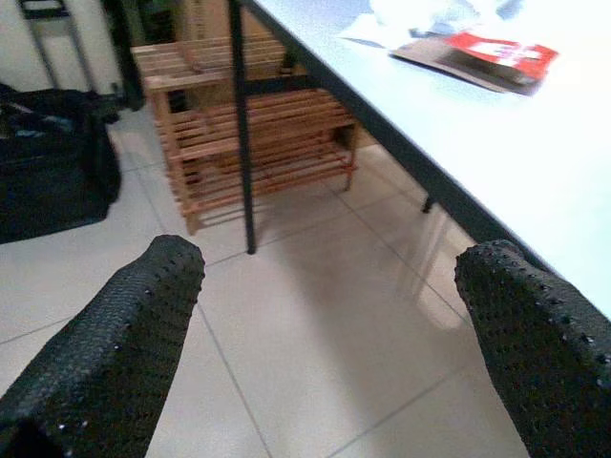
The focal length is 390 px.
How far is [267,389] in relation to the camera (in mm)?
777

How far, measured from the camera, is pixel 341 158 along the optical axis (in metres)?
1.27

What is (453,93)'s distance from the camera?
0.764 ft

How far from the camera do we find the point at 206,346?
0.83 meters

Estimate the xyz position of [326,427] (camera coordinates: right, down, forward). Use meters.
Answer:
(0.041, 0.387, 0.735)

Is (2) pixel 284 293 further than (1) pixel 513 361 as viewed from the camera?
Yes

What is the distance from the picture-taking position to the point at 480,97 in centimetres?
23.1

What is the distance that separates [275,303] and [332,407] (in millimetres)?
262

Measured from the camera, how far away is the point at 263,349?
2.736ft

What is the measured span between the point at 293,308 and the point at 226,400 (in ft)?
0.80

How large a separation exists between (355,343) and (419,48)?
69.8 centimetres

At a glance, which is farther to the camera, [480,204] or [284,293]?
[284,293]

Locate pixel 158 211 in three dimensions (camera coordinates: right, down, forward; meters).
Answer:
(-0.424, -0.038, 1.121)

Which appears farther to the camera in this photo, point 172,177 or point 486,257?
point 172,177

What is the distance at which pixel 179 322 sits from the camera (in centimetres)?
8.5

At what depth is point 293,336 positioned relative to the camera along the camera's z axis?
0.86 metres

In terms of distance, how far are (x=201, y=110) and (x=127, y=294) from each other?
1055mm

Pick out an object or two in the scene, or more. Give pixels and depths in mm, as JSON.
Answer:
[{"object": "wrapper", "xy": [496, 53], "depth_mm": 247}]
